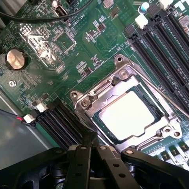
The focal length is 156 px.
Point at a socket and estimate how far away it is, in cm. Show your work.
Position in the image: (129, 110)
Edge pixels: (99, 132), (155, 90)
Apparent span = √((155 - 99)² + (132 - 90)²) = 70 px
True span ≈ 7.0 cm
Depth = focal length × true span / apparent span = 156 × 7.0 / 70 = 15.6 cm
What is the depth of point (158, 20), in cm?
11.9
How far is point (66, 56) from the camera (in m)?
0.153
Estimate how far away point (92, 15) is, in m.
0.138
